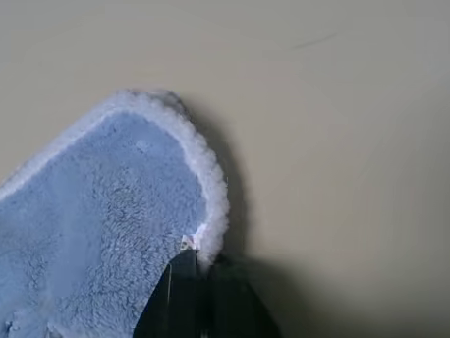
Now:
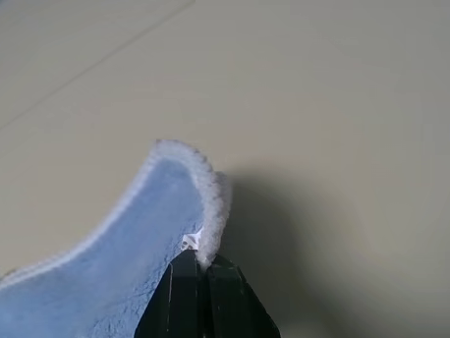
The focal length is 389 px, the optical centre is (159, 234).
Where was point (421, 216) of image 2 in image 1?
[407, 46]
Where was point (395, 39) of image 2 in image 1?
out of view
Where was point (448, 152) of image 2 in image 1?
out of view
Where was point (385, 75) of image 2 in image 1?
out of view
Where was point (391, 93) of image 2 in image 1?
out of view
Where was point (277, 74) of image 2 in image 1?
out of view
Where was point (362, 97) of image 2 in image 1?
out of view
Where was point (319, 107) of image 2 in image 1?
out of view
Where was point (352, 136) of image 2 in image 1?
out of view
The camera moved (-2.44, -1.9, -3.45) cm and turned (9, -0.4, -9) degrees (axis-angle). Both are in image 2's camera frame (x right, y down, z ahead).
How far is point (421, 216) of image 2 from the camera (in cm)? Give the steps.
Same point in image 1: (407, 46)
Lens distortion: small
Corrected for the turn = (407, 46) rotated by (-9, 0.4, 9) degrees = (418, 154)
Disparity in y = 154 − 216 = -62 px
Pixels from centre = 154 − 234 = -80 px
Depth = (focal length × move down − pixels from centre × move ahead) ÷ disparity = (389 × (-1.9) − (-80) × (-3.45)) ÷ (-62) = (-739.1 − 276) ÷ (-62) = -1015.1 ÷ (-62) = 16.4 cm
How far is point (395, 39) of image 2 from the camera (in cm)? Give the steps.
Same point in image 1: out of view, so can't triangulate
Estimated depth ≈ 21.5 cm
